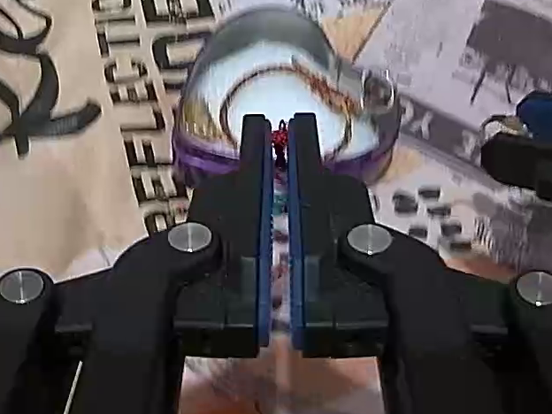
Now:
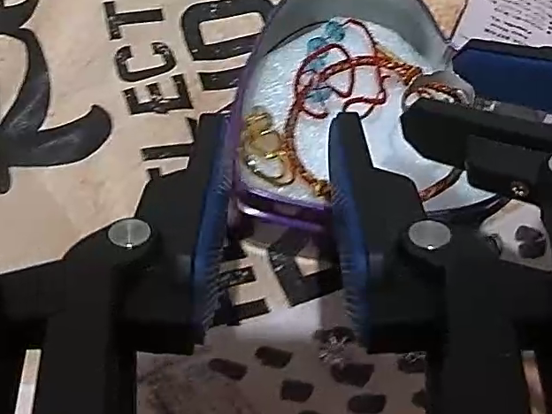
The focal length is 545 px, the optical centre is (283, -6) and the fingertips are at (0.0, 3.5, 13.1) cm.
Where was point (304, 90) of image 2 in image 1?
[235, 88]
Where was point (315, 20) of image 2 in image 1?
[246, 43]
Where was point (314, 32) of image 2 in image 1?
[245, 50]
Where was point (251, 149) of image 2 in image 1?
[192, 122]
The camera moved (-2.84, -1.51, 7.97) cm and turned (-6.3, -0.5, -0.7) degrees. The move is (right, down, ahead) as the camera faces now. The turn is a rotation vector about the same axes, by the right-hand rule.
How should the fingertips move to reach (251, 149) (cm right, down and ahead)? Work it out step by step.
Same point in image 1: (192, 122)
Lens distortion: small
With the camera's turn undone = (192, 122) rotated by (6.3, 0.5, 0.7) degrees = (197, 59)
Disparity in y = 59 - 149 = -90 px
Pixels from centre = 59 - (-6) = 65 px
Depth = (focal length * move down - pixels from centre * move ahead) / disparity = (545 * (-1.51) - 65 * 7.97) / (-90) = (-822.95 - 518.05) / (-90) = -1341 / (-90) = 14.9 cm
Right of the camera: about -0.9 cm
Down from the camera: about 4.4 cm
From the fingertips = (right, down, depth) - fingertips = (-0.9, 4.4, 14.9) - (0.0, 3.5, 13.1) = (-0.9, 0.9, 1.8) cm
Is that point where the fingertips would close? no
